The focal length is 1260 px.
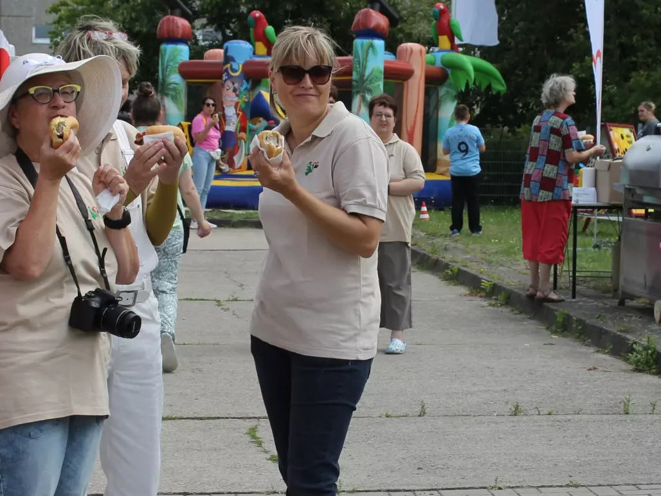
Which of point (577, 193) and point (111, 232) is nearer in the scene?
point (111, 232)

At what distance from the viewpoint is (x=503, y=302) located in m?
12.6

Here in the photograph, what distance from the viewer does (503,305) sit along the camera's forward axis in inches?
493

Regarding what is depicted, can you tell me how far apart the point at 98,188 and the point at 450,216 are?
20929 millimetres

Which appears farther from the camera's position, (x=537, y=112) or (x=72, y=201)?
(x=537, y=112)

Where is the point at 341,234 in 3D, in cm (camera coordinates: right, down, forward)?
(3, -4, 355)

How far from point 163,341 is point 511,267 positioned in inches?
275

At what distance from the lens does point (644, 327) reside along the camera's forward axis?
997 centimetres

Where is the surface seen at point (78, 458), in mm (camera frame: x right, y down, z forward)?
(-672, 560, 3350)

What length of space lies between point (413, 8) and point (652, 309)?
35544 millimetres

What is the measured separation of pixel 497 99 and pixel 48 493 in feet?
107

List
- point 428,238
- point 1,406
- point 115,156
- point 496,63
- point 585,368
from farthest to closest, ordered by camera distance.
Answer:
point 496,63 > point 428,238 > point 585,368 > point 115,156 > point 1,406

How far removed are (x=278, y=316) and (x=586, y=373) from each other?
5606mm

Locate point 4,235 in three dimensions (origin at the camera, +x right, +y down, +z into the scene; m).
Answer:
(-0.79, -0.03, 3.07)

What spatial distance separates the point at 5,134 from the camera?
3.23 meters

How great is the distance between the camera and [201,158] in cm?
1960

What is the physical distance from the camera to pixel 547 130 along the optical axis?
1095 cm

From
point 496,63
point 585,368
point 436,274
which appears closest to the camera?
point 585,368

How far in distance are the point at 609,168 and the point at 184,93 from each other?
13604mm

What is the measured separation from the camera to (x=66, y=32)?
445 centimetres

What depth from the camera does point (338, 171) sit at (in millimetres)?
3627

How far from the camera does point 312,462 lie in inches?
141

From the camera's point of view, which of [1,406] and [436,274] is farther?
[436,274]
